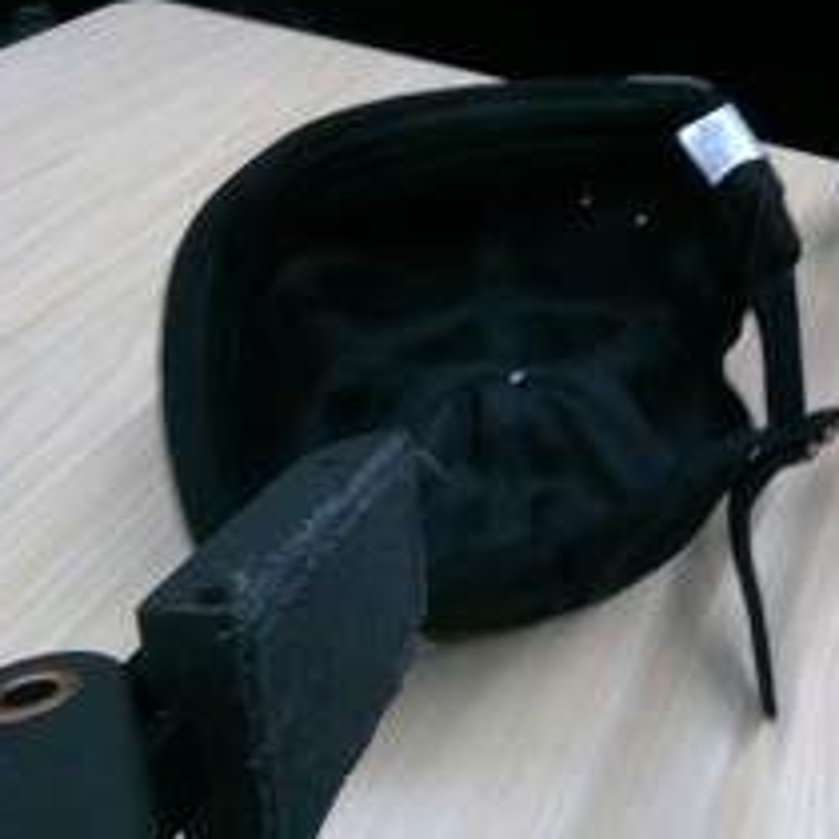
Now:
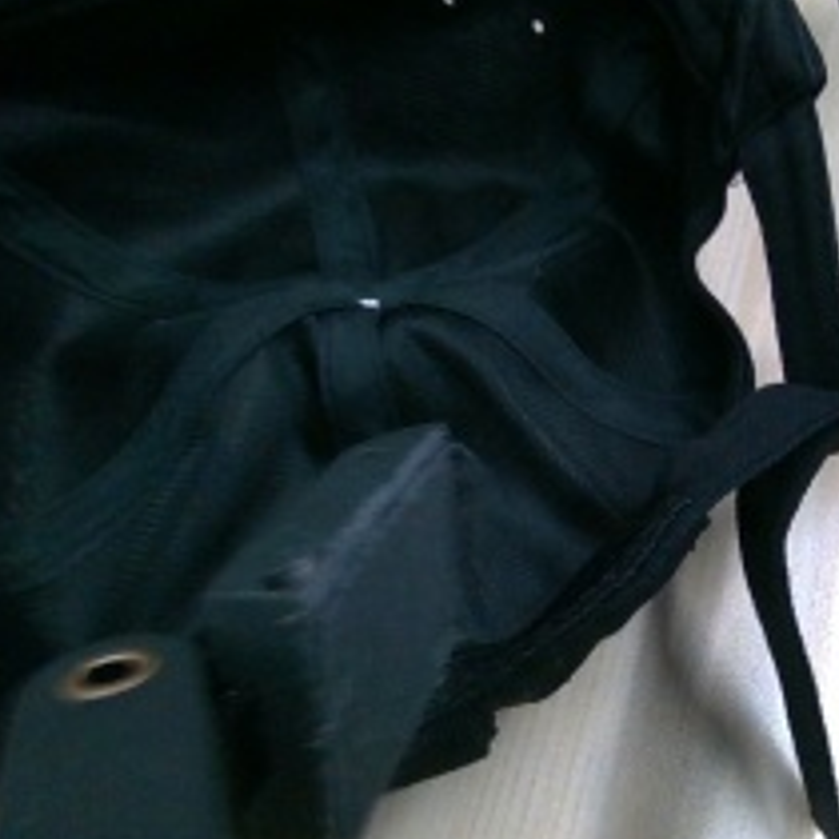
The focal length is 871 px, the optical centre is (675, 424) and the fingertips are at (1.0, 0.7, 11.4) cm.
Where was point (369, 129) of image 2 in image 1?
[526, 278]
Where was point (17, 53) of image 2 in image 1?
[343, 221]
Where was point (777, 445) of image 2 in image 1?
[747, 448]
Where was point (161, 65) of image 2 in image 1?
[413, 231]
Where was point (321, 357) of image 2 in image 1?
[484, 404]
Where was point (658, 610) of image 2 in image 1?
[678, 581]
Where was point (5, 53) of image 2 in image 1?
[337, 220]
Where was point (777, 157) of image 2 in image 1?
[770, 298]
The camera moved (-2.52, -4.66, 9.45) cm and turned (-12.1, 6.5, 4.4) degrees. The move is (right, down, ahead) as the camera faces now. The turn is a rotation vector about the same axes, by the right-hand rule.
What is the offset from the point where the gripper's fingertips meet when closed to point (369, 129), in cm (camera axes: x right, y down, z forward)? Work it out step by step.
Match in image 1: (526, 278)
Lens distortion: small
With the camera's turn undone = (526, 278) rotated by (12.1, -6.5, -4.4) degrees = (390, 89)
Disparity in y = 89 - 129 = -40 px
Pixels from centre = 89 - 424 = -335 px
Depth = (focal length * move down - pixels from centre * move ahead) / disparity = (871 * (-4.66) - (-335) * 9.45) / (-40) = (-4058.86 - (-3165.75)) / (-40) = -893.11 / (-40) = 22.3 cm
Right of the camera = (x - centre x) * depth / focal length = (369 - 675) * 22.3 / 871 = -7.8 cm
Down from the camera = (y - centre y) * depth / focal length = (129 - 424) * 22.3 / 871 = -7.6 cm
Offset = (right, down, depth) - fingertips = (-7.8, -7.6, 22.3) - (1.0, 0.7, 11.4) = (-8.8, -8.3, 10.9) cm
Between the fingers? no
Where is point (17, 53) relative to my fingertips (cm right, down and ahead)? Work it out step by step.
Match in image 1: (343, 221)
Lens distortion: small
With the camera's turn undone = (343, 221) rotated by (12.1, -6.5, -4.4) degrees = (169, 31)
Disparity in x = 169 - 17 = 152 px
Pixels from centre = 169 - 675 = -506 px
Depth = (focal length * move right - pixels from centre * move ahead) / disparity = (871 * (-2.52) - (-506) * 9.45) / 152 = (-2194.92 - (-4781.7)) / 152 = 2586.78 / 152 = 17.0 cm
Right of the camera ~ -13.0 cm
Down from the camera ~ -7.3 cm
Offset = (right, down, depth) - fingertips = (-13.0, -7.3, 17.0) - (1.0, 0.7, 11.4) = (-14.0, -8.0, 5.6) cm
Between the fingers? no
